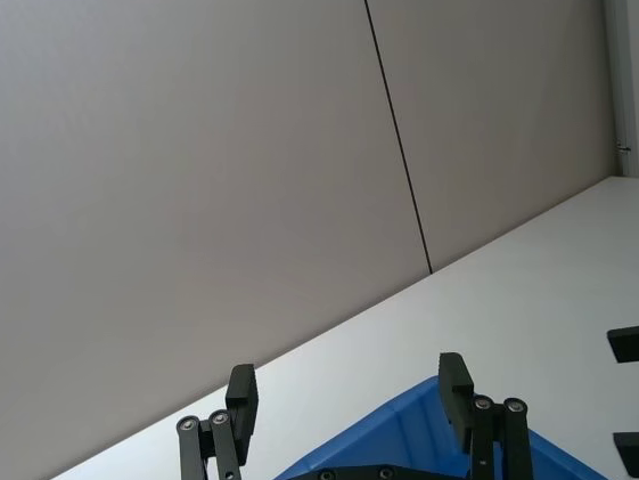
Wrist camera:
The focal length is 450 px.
From where the picture was taken, pixel (54, 300) is about 17.2 in away.
Pixel (477, 279) is at a depth of 23.5 in.
Out of pixel (214, 339) and pixel (13, 55), the one further from the camera is pixel (214, 339).
